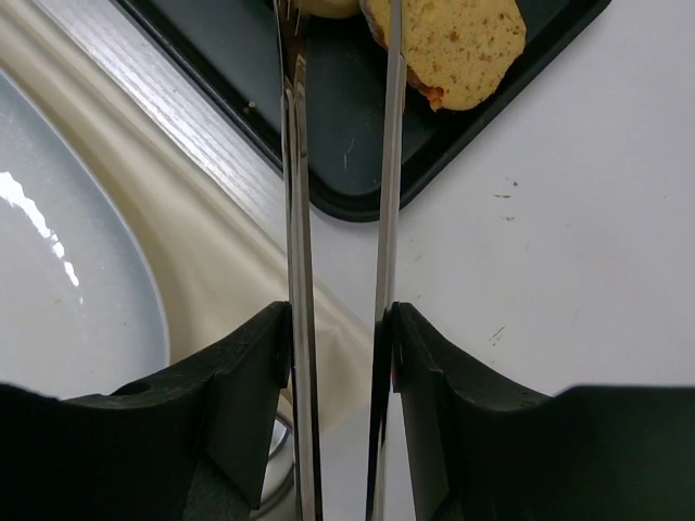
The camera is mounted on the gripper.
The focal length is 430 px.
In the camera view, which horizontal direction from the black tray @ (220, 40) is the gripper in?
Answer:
right
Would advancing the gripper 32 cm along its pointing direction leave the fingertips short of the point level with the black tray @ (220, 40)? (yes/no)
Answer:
No.
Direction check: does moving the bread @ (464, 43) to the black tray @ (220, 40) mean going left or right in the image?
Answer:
left
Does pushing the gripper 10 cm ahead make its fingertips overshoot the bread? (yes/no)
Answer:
No.
